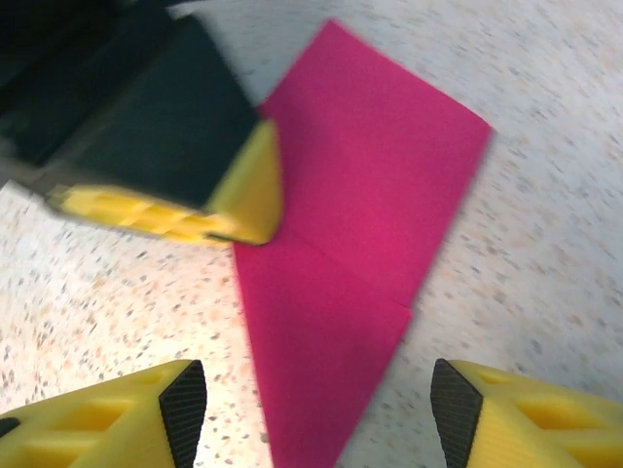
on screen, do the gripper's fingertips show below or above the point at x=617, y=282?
below
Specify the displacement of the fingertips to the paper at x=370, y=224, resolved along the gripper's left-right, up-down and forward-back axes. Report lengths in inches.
1 to the right / 0 up / 3 forward
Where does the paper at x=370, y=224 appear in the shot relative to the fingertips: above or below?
above
